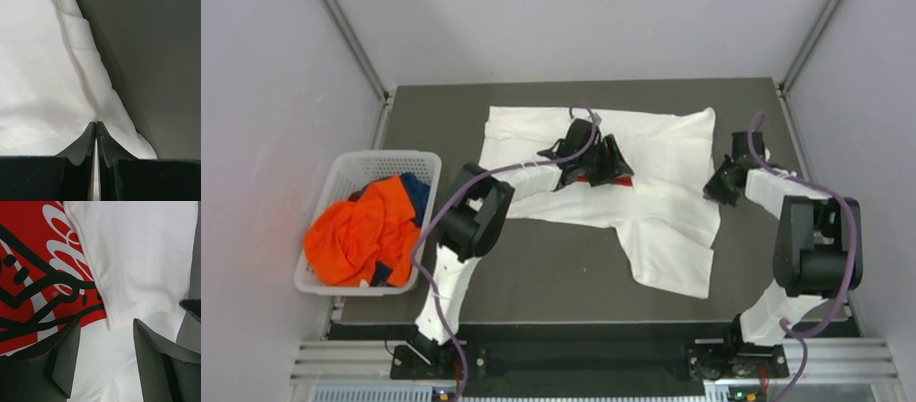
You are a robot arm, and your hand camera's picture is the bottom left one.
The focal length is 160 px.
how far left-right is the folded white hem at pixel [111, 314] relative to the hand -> Something like 0.6 centimeters right.
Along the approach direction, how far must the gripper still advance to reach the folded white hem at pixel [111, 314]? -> Roughly 3.1 centimeters ahead of the tips.
